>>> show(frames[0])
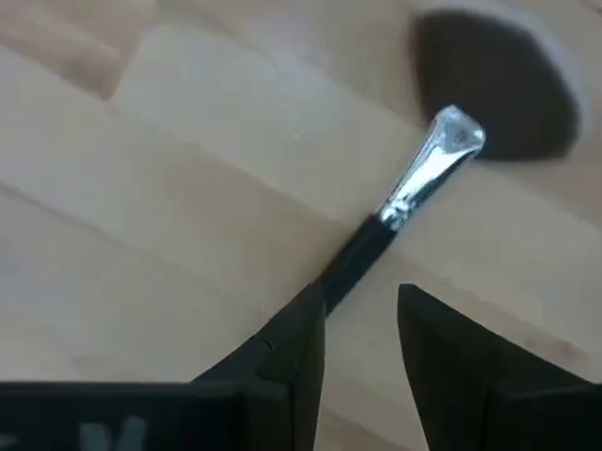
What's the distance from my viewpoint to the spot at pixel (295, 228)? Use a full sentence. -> The distance between the lens and the spot at pixel (295, 228) is 15.3 centimetres.
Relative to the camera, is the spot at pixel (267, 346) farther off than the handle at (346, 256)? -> no
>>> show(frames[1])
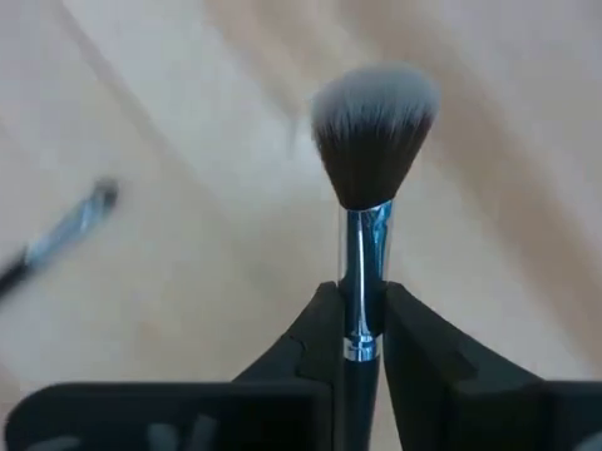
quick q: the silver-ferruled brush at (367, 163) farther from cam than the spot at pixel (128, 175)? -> no
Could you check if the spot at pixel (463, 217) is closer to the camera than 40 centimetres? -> yes
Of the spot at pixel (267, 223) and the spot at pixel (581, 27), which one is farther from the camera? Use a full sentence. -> Of the spot at pixel (581, 27) and the spot at pixel (267, 223), the one sitting further away is the spot at pixel (581, 27).
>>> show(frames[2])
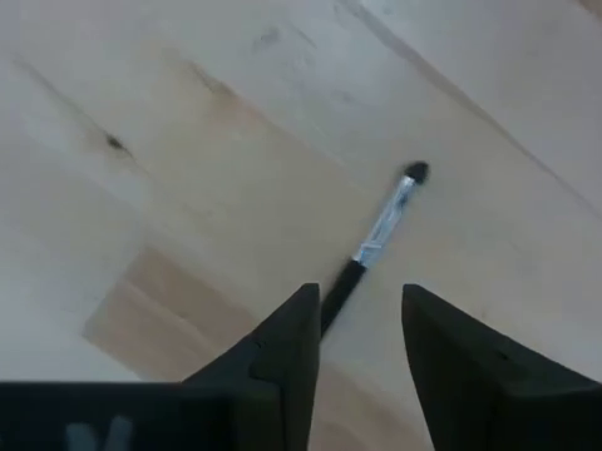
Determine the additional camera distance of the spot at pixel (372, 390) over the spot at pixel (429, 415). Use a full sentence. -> The additional distance from the camera to the spot at pixel (372, 390), beyond the spot at pixel (429, 415), is 4.9 centimetres.
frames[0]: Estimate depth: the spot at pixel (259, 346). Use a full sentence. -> The camera is separated from the spot at pixel (259, 346) by 7.0 centimetres.
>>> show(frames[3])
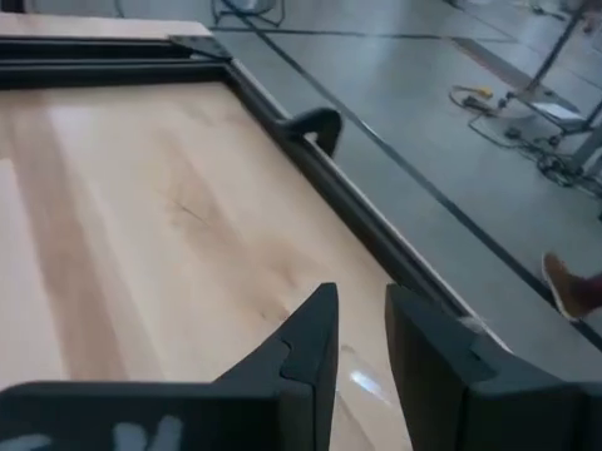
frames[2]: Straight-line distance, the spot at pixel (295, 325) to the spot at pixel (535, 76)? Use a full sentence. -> The spot at pixel (295, 325) and the spot at pixel (535, 76) sit about 10.6 centimetres from each other.
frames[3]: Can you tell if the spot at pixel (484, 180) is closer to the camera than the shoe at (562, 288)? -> no
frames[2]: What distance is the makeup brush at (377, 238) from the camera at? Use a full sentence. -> The estimated depth of the makeup brush at (377, 238) from the camera is 12.7 centimetres.
